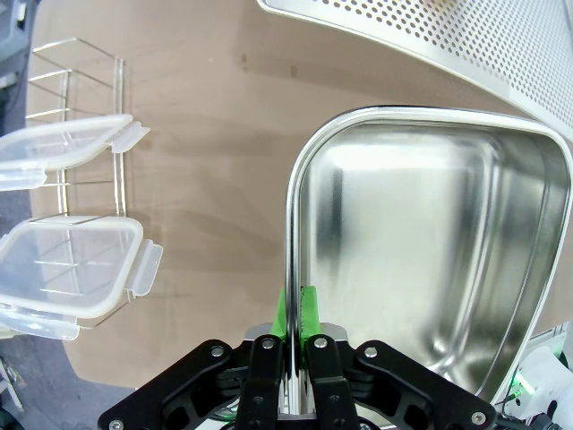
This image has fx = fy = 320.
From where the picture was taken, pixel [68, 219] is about 0.345 m away.
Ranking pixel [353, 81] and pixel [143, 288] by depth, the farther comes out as pixel [353, 81].
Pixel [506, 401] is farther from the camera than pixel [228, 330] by 0.167 m.
